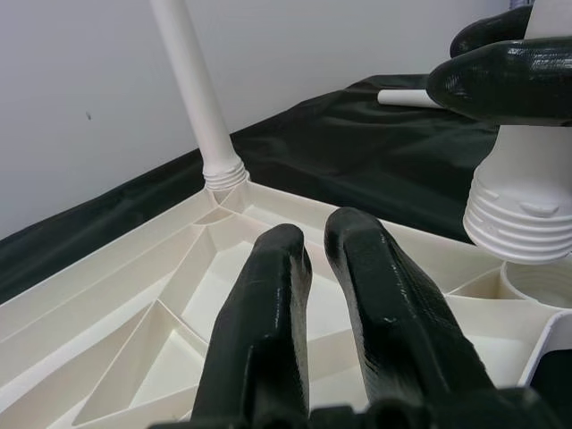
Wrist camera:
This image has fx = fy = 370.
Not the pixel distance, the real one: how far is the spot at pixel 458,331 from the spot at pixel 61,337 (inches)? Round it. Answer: 12 in
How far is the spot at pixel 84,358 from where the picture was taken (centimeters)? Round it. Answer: 23 cm
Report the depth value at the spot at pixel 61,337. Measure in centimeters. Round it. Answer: 29 cm
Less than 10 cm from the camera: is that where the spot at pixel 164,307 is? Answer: no
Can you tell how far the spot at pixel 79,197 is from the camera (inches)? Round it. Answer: 24 in
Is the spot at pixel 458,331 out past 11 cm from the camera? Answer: no
